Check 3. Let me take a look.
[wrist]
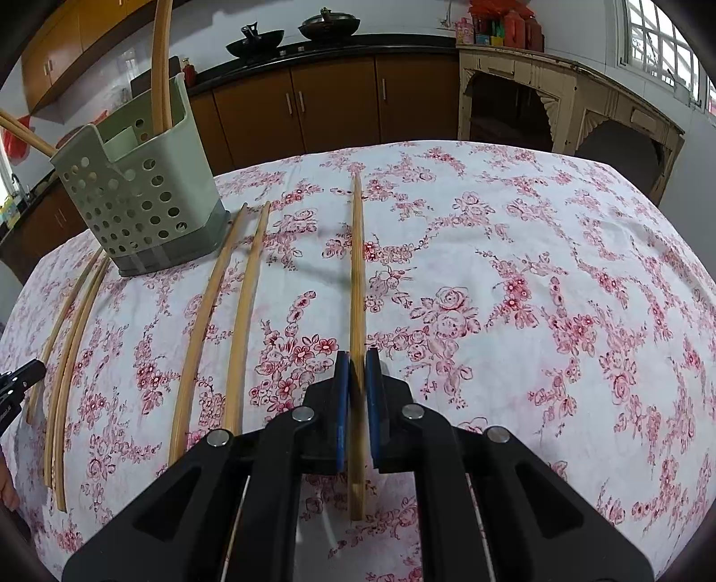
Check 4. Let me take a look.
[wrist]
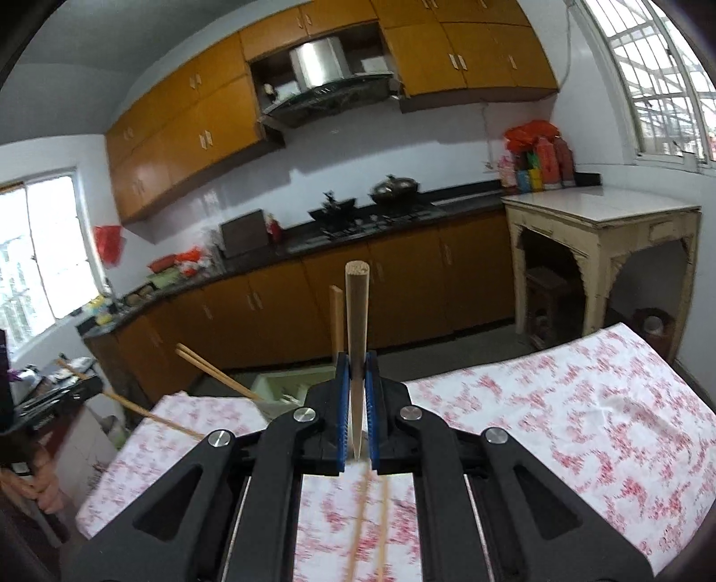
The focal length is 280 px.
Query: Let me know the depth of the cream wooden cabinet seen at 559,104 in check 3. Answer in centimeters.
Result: 45.4
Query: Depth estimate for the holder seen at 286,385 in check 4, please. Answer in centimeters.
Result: 39.6
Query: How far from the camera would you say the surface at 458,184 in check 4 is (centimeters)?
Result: 181.1
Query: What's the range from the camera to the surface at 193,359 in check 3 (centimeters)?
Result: 13.9
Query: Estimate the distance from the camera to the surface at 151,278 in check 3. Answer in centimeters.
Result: 19.3
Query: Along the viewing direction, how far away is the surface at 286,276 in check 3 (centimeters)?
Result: 17.7
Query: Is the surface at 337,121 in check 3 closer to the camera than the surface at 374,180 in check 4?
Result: Yes.
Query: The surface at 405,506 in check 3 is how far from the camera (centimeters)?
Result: 8.7
